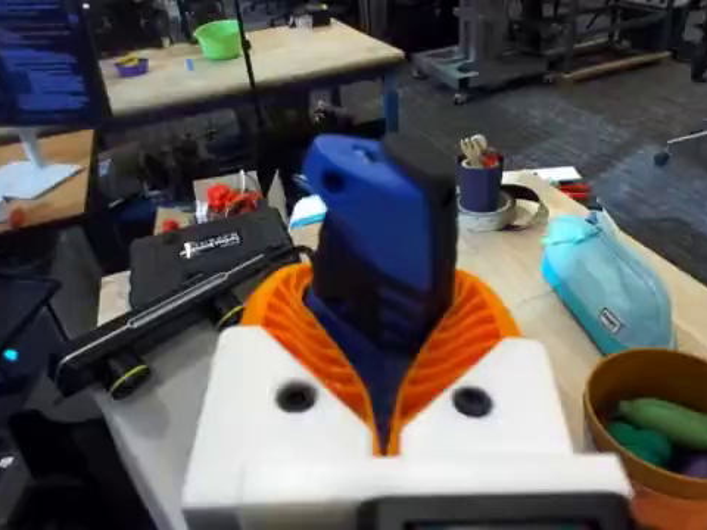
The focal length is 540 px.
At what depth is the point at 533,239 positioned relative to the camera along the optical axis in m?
0.840

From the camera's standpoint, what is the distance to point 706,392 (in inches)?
17.62

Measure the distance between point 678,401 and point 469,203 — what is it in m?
0.466

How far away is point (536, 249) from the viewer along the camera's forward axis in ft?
2.675

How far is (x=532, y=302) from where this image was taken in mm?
711

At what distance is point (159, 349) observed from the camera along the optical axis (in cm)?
31.2

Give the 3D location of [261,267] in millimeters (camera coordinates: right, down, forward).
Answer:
(-64, 1, 376)

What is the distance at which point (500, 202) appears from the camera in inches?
35.01

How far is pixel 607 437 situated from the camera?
1.325 feet

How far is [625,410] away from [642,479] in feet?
0.262

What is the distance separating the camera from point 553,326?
0.669 metres

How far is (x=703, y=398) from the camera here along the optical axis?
1.475ft

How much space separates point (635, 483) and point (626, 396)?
9.6 cm

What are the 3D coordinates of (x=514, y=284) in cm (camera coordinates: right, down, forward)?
(22.6, 2.8, 74.9)

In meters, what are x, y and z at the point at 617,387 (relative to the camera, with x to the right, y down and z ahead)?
(0.236, 0.110, 0.476)
